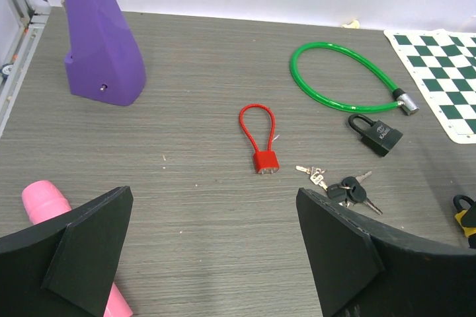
### how far is the pink cylinder at pixel [46, 204] off the gripper centerline, left or right? Round it.
Left by 20 centimeters.

### If I'm looking through this camera, how far away is the black padlock at pixel [381, 137]? Round it.
48 centimeters.

### How far forward until the jaws are level with the pink cylinder at pixel [46, 204]? Round it.
10 centimeters.

### left or right for the black padlock at pixel [381, 137]
Right.

